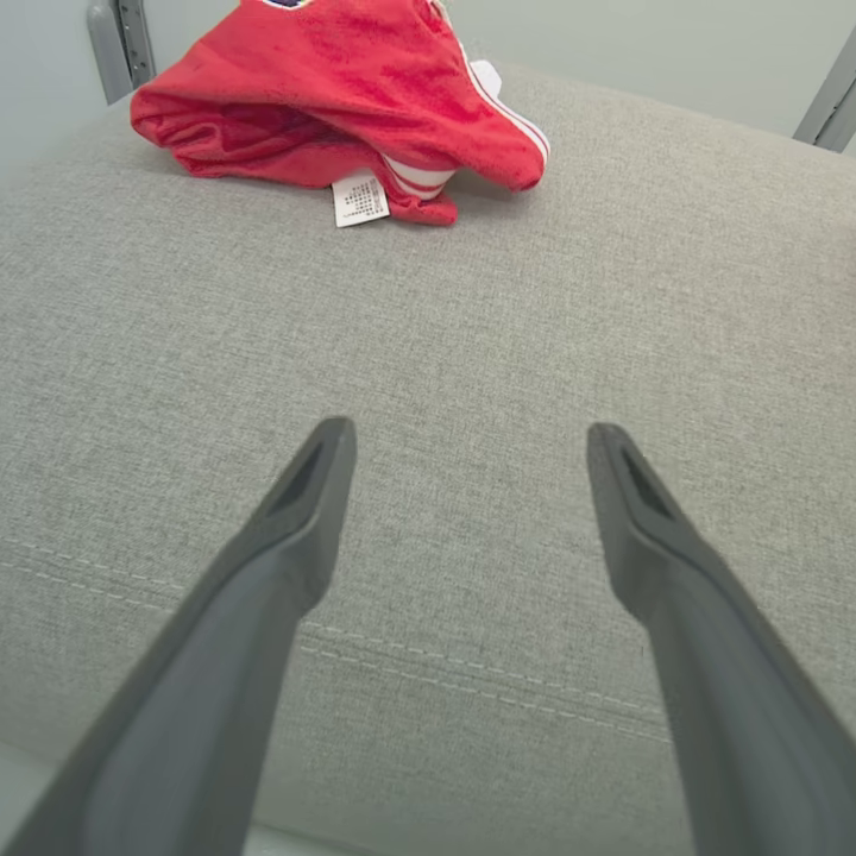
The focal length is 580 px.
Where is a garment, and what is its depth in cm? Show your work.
Pixel: (328, 87)
Edge pixels: (180, 60), (543, 136)
Apparent size = √((543 - 180)² + (136 - 60)²) = 371 px
Real size ≈ 17.5 cm
Distance from the camera = focal length · real size / apparent size = 580 · 17.5 / 371 = 27.4 cm
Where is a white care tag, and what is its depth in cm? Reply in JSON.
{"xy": [354, 192], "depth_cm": 28.2}
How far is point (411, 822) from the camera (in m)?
0.217
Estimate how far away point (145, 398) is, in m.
0.212
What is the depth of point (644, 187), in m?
0.340
